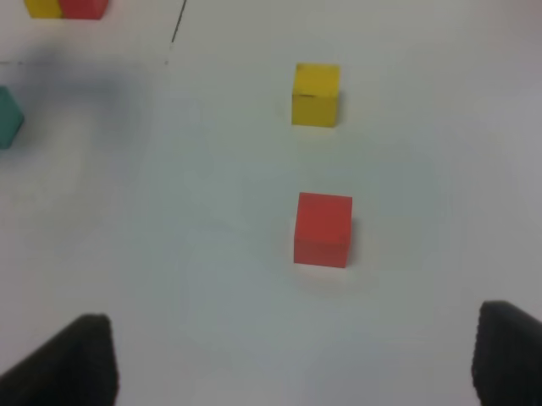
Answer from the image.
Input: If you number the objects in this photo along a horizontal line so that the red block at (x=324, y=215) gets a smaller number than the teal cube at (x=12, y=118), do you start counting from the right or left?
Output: right
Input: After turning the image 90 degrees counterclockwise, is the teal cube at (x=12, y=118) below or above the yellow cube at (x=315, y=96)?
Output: below
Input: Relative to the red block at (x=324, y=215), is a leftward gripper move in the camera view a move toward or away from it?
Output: away from
